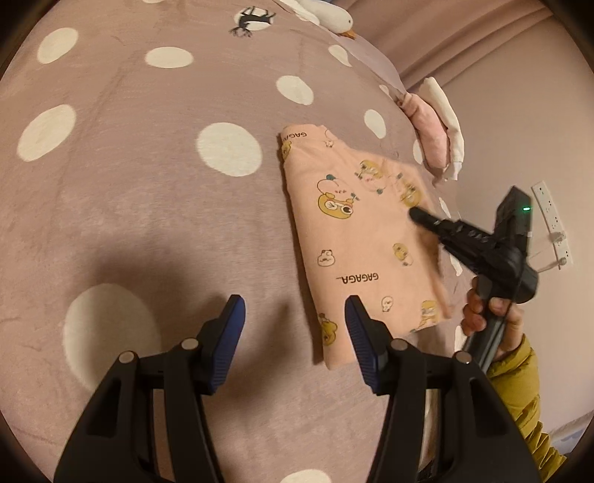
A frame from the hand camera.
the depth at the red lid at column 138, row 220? I can't spot any red lid.
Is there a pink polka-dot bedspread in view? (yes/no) yes
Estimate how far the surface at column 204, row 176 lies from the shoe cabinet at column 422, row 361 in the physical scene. This photo doesn't show any shoe cabinet.
